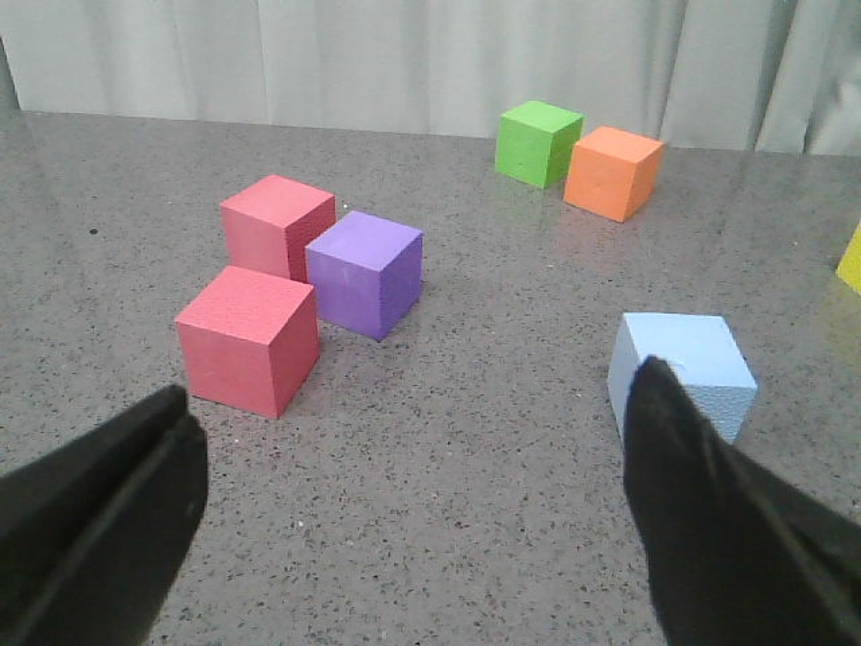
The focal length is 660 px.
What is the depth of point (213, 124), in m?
0.755
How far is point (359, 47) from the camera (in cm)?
70.5
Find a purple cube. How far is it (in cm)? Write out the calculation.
Position in the image: (366, 261)
Edges: (345, 327), (378, 219)
Apparent size = √((378 - 345)² + (327 - 219)²) = 113 px
Real size ≈ 8.1 cm
Distance = focal length × real size / apparent size = 660 × 8.1 / 113 = 47.3 cm
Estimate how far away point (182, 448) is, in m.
0.091
